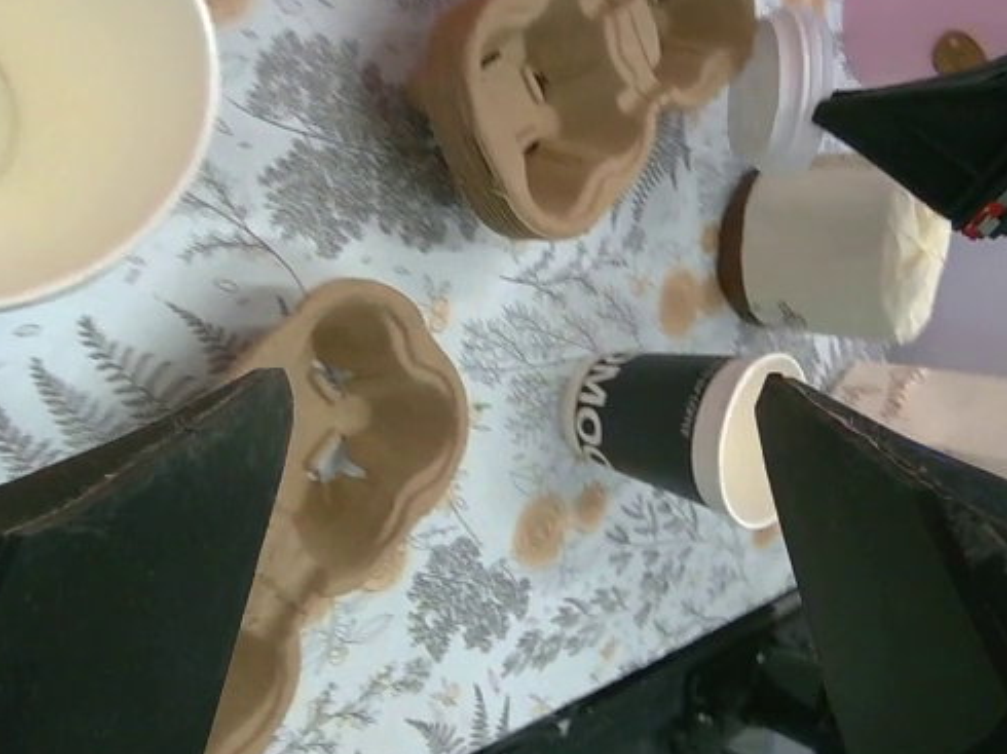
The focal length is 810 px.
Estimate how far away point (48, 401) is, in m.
0.263
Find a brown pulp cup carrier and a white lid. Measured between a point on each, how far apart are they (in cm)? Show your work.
Brown pulp cup carrier: at (545, 74), depth ≈ 37.5 cm
White lid: at (788, 74), depth ≈ 39.5 cm
Difference in the image plane ≈ 12.0 cm
Depth difference = 39.5 - 37.5 = 2.0 cm
Total distance = √(difference in the image plane² + depth difference²) = √(12.0² + 2.0²) = 12.2 cm
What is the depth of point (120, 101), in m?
0.184
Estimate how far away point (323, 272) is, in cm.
33.4
